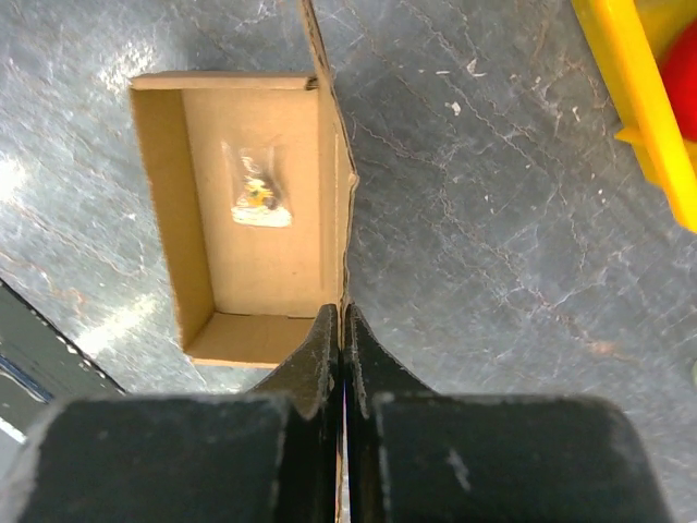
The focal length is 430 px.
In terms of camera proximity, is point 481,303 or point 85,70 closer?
point 85,70

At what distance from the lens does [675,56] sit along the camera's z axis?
8.78 inches

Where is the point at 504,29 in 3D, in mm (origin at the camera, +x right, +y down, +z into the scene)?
(93, -136, 248)

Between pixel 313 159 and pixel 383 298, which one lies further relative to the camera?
pixel 383 298

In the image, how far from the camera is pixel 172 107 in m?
0.247

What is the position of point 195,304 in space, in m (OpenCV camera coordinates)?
(-0.106, 0.030, 0.299)

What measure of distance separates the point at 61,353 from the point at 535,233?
392 millimetres

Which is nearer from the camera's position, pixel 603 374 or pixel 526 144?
pixel 526 144

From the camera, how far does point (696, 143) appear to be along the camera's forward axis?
230 mm

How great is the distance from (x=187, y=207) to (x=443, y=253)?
0.180 meters

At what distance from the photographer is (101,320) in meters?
0.342

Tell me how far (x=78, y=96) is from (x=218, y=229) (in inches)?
4.69

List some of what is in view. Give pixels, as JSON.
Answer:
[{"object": "small clear packet", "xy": [259, 196]}]

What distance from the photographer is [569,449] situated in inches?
1.23

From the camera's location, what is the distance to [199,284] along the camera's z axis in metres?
0.302

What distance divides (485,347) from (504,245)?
90mm

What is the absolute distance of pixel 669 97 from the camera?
0.739 ft

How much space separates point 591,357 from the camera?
0.350 meters
